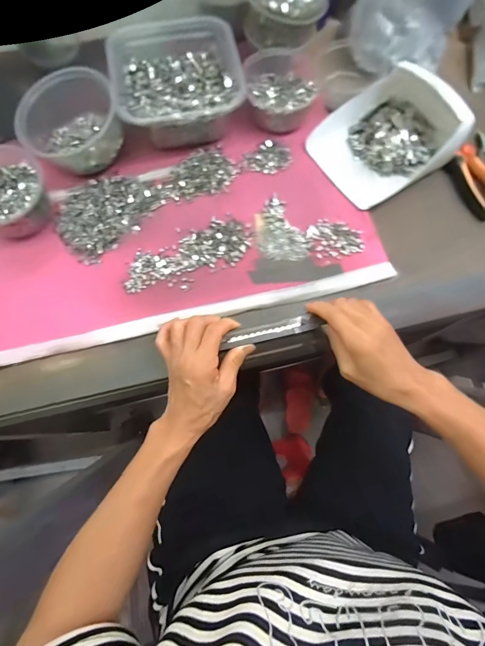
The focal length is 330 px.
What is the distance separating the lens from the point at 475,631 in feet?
0.749

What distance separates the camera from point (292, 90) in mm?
499

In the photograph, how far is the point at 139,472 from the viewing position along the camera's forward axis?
0.336 m

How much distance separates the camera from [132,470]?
1.111ft

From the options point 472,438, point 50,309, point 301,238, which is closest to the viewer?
point 472,438

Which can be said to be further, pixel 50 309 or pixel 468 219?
pixel 468 219

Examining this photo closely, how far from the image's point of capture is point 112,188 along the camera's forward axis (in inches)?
17.91

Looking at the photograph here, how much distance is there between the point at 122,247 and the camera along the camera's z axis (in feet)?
1.467

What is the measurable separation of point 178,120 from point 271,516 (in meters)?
0.600

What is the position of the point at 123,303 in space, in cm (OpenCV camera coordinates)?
(-15.0, -2.5, 42.2)

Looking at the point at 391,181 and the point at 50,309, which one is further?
the point at 391,181

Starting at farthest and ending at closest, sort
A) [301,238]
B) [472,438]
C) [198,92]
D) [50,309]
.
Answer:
[198,92]
[301,238]
[50,309]
[472,438]

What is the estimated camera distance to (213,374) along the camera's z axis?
1.144 ft

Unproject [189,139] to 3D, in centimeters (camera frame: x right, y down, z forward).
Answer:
(-7.7, -26.5, 48.2)

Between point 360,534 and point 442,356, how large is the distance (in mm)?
710

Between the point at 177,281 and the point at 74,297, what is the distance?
0.128 m

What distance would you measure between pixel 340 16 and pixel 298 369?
2.679 feet

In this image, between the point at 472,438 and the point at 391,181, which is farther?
the point at 391,181

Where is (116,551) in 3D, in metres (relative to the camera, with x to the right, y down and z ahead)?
(-0.116, 0.211, 0.309)

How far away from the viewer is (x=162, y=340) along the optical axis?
0.372m

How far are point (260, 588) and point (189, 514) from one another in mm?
286

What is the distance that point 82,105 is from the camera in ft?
1.647

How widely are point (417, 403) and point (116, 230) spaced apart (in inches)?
16.39
